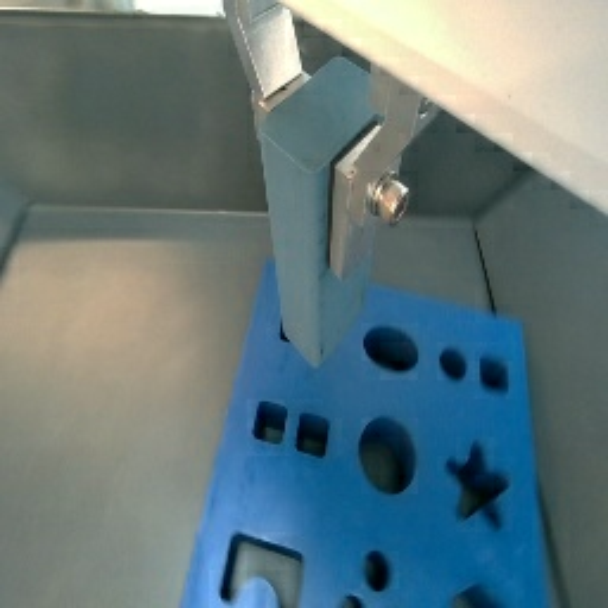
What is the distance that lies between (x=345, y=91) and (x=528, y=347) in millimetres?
306

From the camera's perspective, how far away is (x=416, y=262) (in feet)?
1.33

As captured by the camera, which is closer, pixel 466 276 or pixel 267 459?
pixel 267 459

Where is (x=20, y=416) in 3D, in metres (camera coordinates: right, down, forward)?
(-0.246, 0.076, 0.326)

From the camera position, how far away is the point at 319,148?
11.6 cm

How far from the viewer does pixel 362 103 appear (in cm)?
12.3

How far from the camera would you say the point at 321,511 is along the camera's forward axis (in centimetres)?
25.6

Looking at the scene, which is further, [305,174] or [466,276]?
[466,276]

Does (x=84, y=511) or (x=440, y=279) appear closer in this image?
(x=84, y=511)

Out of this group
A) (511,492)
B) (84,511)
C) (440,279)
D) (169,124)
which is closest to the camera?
(511,492)

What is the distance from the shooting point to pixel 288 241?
0.14 meters

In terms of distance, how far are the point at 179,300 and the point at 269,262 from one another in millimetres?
106

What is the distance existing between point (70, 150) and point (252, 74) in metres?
0.35

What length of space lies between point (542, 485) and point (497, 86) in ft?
1.08

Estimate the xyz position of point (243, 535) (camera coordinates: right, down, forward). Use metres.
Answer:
(-0.037, 0.120, 0.254)

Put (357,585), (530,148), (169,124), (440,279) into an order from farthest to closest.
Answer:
(440,279)
(169,124)
(357,585)
(530,148)

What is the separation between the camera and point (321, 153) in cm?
11.5

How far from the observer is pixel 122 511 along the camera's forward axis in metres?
0.30

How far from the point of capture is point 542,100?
6.3cm

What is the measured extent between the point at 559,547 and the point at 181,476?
30.7 centimetres

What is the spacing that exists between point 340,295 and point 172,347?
23.8 centimetres

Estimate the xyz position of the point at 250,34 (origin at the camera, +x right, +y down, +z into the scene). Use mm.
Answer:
(-14, -63, 114)

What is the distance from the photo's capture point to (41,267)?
0.39 meters
